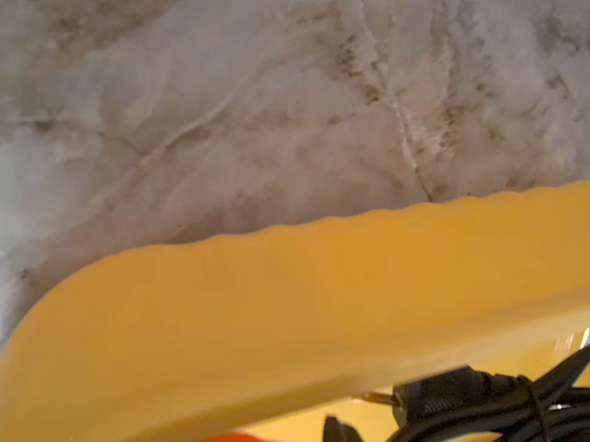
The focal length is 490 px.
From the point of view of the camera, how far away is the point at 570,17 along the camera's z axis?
0.151m

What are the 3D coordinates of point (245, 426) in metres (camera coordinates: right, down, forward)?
(-0.007, 0.027, 0.070)

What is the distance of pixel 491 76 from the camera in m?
0.147

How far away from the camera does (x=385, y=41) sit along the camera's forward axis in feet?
0.416

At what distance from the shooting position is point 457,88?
14.4 centimetres

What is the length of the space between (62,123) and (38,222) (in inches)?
0.91

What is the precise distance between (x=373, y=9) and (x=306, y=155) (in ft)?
0.127

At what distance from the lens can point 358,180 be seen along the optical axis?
5.60 inches

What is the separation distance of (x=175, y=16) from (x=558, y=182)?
0.472ft

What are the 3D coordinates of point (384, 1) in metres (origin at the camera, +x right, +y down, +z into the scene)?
(0.022, -0.052, 0.122)

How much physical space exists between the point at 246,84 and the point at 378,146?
4.4cm

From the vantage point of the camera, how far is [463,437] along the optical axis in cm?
15.5

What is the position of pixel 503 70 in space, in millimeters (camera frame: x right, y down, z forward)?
(60, -42, 148)

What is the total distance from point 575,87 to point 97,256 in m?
0.154

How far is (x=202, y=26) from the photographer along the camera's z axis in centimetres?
10.5

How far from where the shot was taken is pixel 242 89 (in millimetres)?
115

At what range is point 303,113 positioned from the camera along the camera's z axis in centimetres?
12.5
